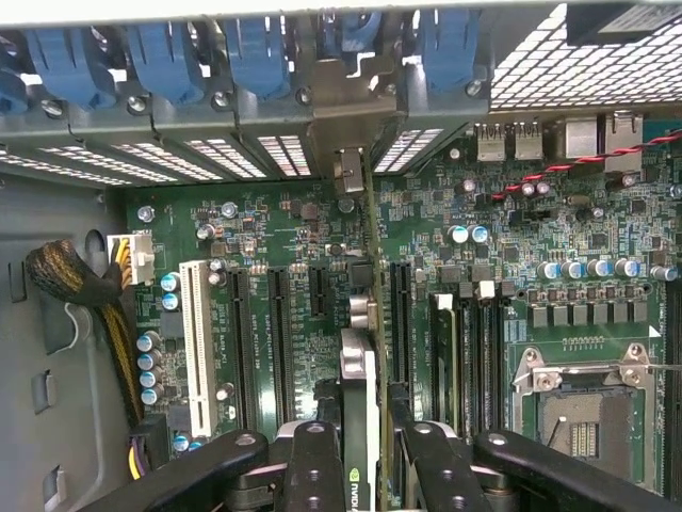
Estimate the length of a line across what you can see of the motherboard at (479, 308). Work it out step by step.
Actual size ≈ 27.5 cm
Edges: (135, 289), (666, 319)
Apparent size = √((666 − 135)² + (319 − 289)²) = 532 px
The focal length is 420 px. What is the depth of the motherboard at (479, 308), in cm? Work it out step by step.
Distance = focal length × actual size ÷ apparent size = 420 × 27.5 ÷ 532 = 21.7 cm
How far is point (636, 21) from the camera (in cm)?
7.5
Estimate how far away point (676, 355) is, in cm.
21.8
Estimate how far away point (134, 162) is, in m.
0.14
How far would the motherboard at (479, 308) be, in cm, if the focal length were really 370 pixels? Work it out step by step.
Distance = focal length × actual size ÷ apparent size = 370 × 27.5 ÷ 532 = 19.1 cm
